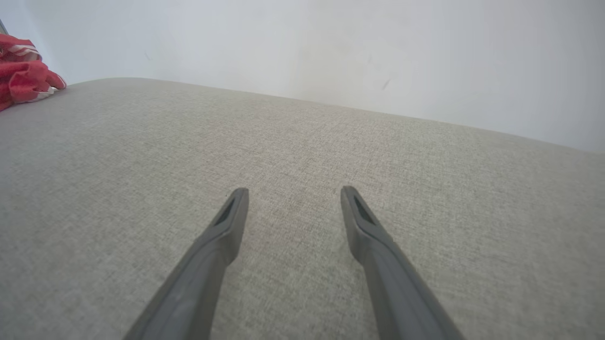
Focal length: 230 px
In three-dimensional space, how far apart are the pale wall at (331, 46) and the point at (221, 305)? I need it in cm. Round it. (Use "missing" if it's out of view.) 43
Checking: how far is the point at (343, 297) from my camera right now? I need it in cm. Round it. 9
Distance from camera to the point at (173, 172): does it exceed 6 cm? Yep.
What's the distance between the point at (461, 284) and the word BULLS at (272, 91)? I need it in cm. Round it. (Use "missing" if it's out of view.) missing
